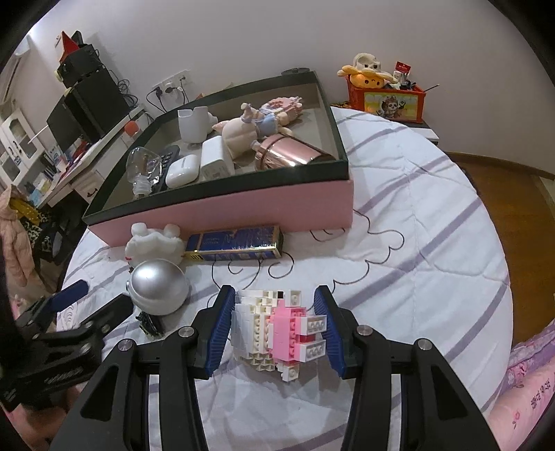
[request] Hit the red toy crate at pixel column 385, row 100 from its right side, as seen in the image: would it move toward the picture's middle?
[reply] Yes.
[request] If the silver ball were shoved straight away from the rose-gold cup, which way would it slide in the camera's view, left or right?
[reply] Left.
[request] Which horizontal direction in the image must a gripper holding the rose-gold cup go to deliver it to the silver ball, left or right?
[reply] Left.
